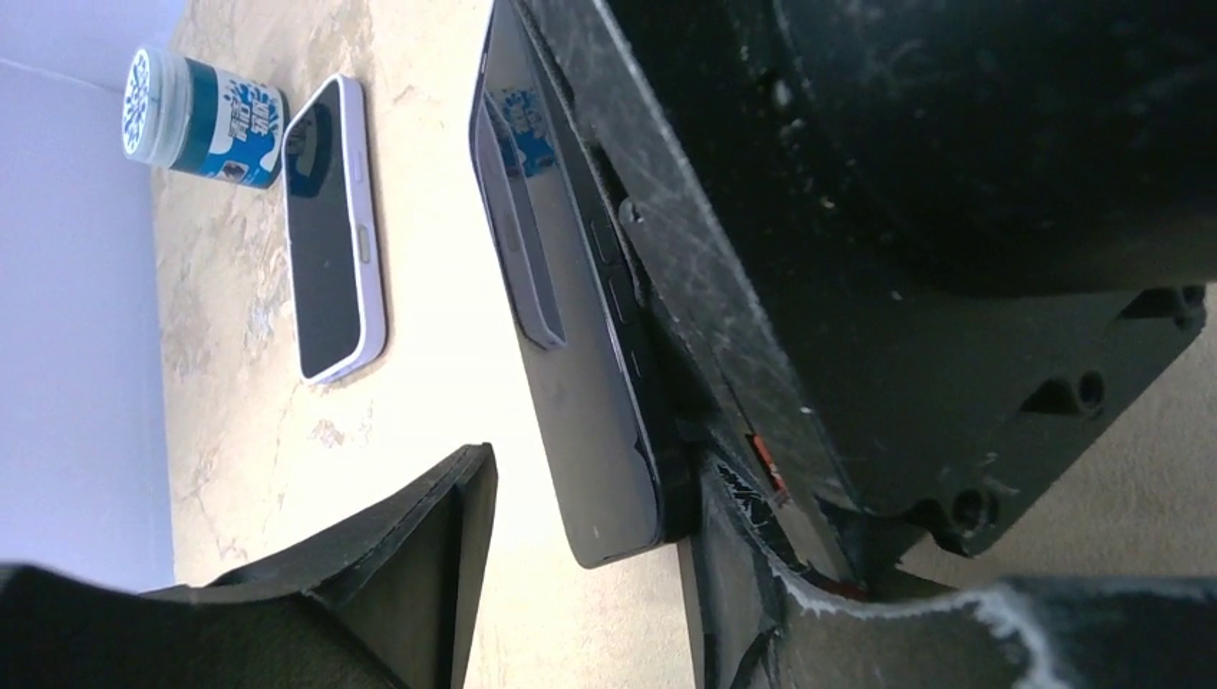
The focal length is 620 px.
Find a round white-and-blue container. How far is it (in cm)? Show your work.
Position in the image: (204, 115)
Endpoints: (192, 172), (216, 69)
Span in the image = √((216 - 192)² + (172 - 69)²) = 106 px
True span ≈ 6.0 cm
Distance from the camera = focal length × true span / span in the image = 620 × 6.0 / 106 = 35.1 cm
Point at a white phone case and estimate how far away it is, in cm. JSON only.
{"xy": [373, 329], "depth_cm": 28.3}
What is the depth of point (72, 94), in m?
0.601
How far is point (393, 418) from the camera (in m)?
0.282
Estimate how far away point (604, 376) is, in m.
0.131
